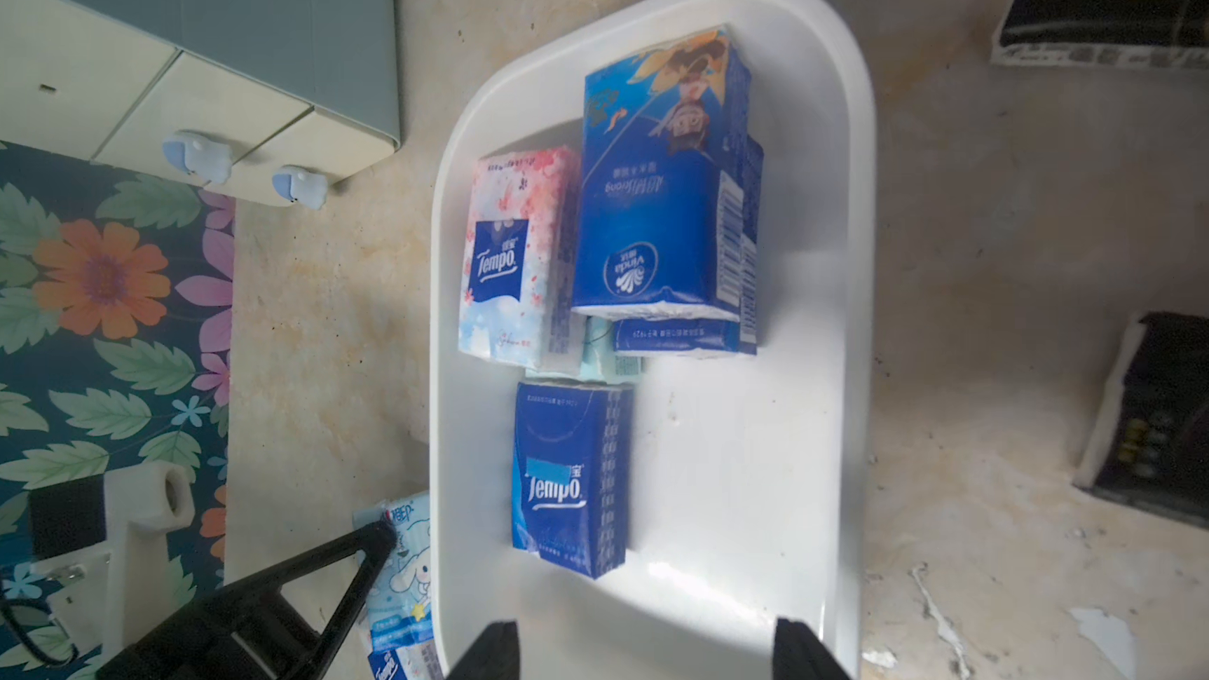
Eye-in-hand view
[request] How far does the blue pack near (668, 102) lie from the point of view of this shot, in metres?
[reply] Approx. 0.138 metres.
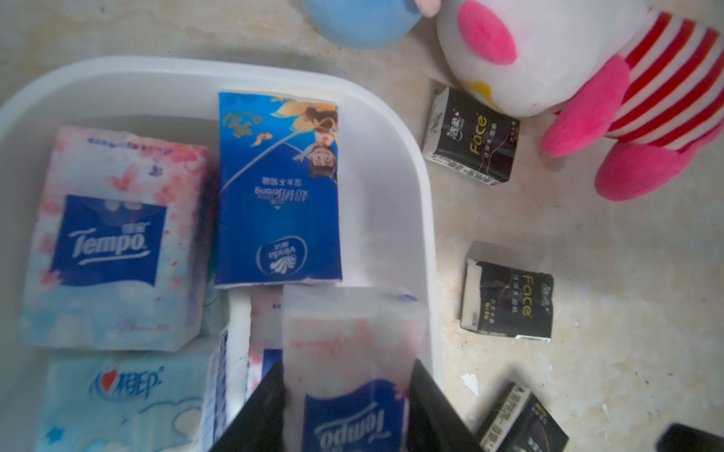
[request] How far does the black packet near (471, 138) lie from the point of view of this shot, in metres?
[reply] Approx. 0.177 metres.
